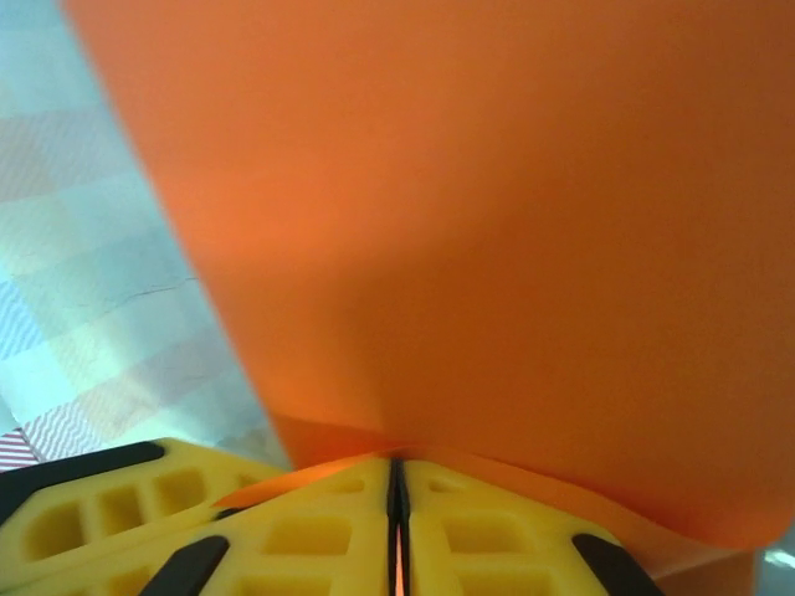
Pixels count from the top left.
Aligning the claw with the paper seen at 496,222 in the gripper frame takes 0.010 m right and 0.056 m up.
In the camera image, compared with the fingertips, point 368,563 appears lower.
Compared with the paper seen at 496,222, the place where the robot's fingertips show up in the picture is lower.
